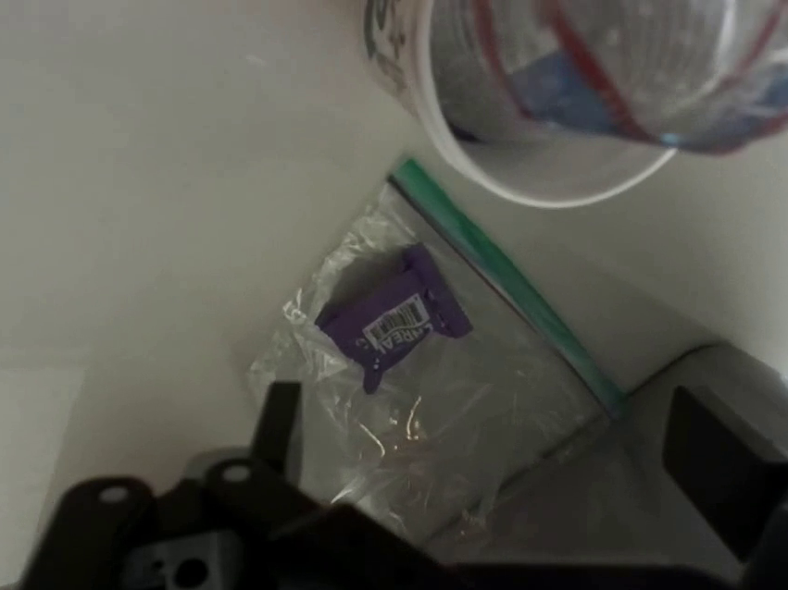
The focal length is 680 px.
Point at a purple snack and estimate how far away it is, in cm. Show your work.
Position in the image: (376, 329)
Endpoints: (340, 350), (446, 284)
Size in pixels = √((446 − 340)² + (350 − 284)²) = 125 px
Real size ≈ 5.9 cm
Distance = focal length × real size ÷ size in pixels = 680 × 5.9 ÷ 125 = 32.1 cm
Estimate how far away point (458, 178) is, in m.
0.309
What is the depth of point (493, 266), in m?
0.321
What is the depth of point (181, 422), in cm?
32.9
